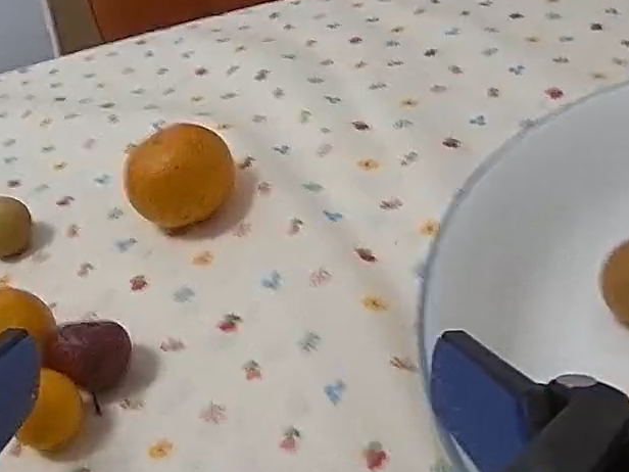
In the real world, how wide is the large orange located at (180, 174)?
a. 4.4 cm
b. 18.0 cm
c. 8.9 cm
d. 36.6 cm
a
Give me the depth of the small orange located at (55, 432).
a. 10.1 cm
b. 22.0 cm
b
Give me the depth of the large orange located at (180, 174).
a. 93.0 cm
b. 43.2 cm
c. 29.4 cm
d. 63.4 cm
c
